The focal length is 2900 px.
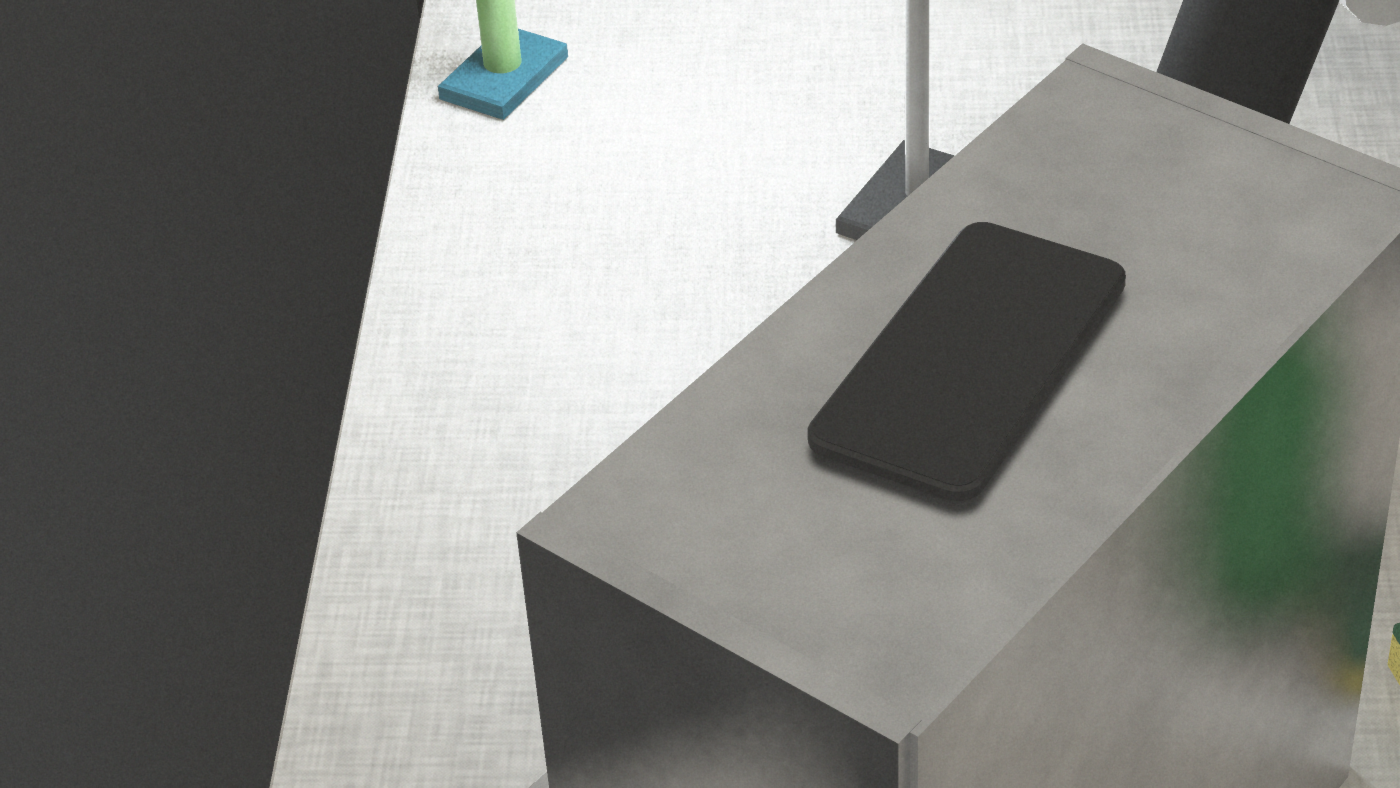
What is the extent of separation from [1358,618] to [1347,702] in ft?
0.203

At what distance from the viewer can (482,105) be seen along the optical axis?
195.9 centimetres

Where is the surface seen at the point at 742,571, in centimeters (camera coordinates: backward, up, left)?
(-109.8, -6.7, -1.6)

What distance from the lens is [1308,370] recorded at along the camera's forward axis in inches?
47.43

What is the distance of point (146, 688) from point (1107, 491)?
1.506 m

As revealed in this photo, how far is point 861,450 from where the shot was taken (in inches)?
44.56

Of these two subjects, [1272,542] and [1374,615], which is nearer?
[1272,542]

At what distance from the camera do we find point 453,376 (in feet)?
5.798

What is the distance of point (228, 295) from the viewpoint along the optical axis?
112.53 inches

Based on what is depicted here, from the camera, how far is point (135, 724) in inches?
96.14

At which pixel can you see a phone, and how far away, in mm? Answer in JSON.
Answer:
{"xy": [967, 361], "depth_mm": 1168}

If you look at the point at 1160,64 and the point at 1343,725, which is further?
the point at 1160,64

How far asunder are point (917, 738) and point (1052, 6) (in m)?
1.082

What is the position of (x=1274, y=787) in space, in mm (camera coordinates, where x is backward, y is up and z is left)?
(-1403, -190, -278)

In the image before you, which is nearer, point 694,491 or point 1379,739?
point 694,491

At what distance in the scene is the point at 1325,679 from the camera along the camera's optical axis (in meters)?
1.399

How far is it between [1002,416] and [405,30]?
212.8 cm

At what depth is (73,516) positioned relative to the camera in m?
2.634
